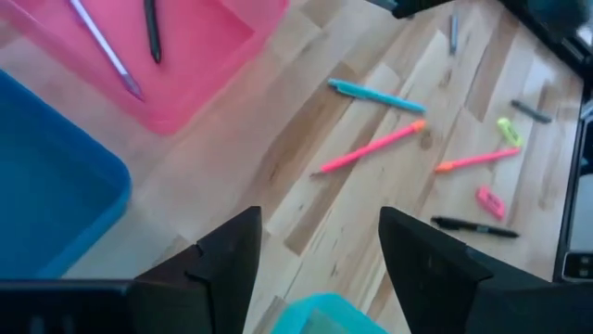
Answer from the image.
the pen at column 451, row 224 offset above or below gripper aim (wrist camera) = Down: 13 centimeters
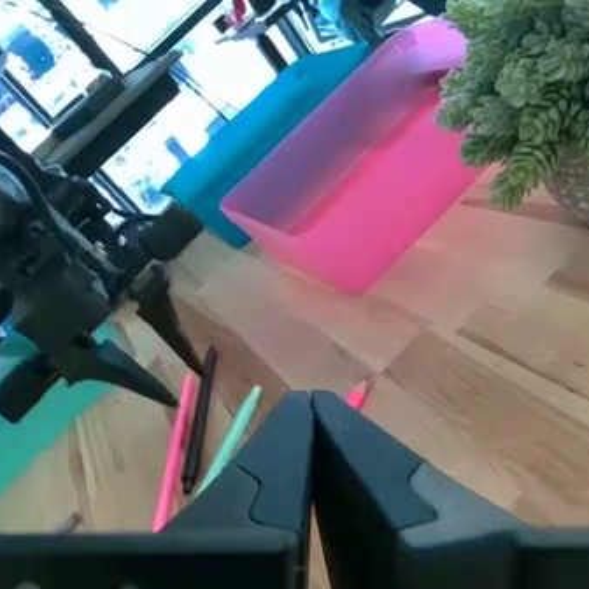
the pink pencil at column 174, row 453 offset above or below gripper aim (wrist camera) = Down: 18 centimeters
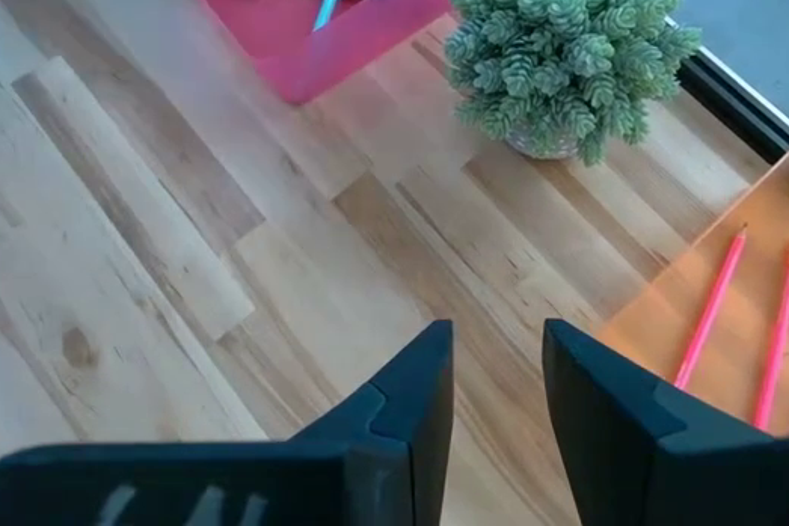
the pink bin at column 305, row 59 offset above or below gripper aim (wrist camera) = Up: 7 centimeters
